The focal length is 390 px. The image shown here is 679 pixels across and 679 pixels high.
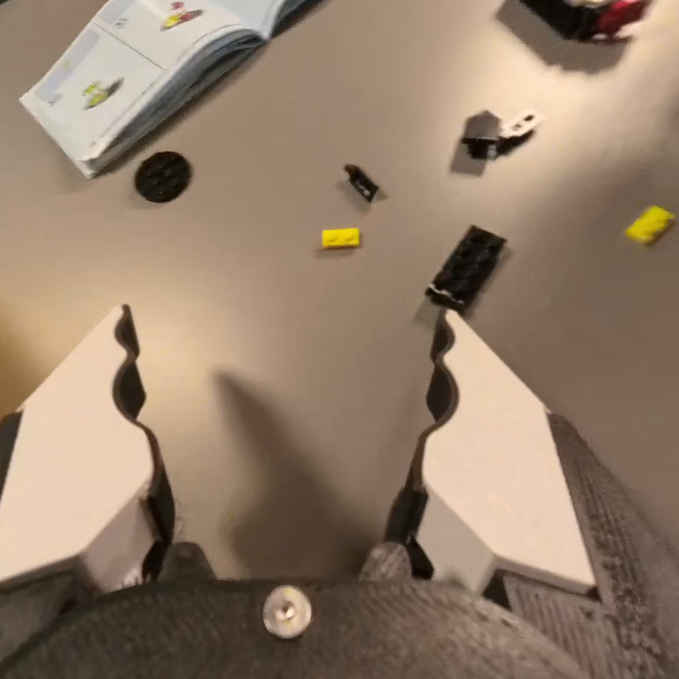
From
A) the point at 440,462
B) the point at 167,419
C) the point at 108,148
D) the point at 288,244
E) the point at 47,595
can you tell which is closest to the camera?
the point at 47,595

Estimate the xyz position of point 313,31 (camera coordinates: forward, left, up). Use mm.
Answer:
(238, 17, 186)

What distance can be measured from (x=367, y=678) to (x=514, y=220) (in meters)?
0.182

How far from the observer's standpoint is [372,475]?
151mm

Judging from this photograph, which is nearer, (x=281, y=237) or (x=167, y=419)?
(x=167, y=419)

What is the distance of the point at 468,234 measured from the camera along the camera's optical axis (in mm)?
175

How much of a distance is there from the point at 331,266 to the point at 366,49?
0.140 m

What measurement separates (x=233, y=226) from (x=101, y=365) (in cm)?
12.1

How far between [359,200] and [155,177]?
0.113 metres

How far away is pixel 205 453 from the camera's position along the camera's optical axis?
15.7cm

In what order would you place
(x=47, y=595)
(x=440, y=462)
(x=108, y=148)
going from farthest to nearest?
(x=108, y=148), (x=440, y=462), (x=47, y=595)

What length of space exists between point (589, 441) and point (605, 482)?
0.085 metres

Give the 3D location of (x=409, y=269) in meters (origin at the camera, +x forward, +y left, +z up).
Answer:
(0.180, -0.030, 0.031)

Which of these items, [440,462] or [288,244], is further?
[288,244]

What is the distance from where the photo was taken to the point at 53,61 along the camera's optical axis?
9.91 inches

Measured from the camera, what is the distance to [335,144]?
0.207 meters

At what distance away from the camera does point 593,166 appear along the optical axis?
0.628ft

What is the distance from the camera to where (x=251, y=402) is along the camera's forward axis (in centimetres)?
16.3

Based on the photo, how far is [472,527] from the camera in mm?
67

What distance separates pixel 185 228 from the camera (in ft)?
0.642

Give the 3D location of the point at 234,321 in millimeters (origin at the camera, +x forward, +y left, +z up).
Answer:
(176, 49, 9)

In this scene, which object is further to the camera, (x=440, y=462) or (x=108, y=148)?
(x=108, y=148)
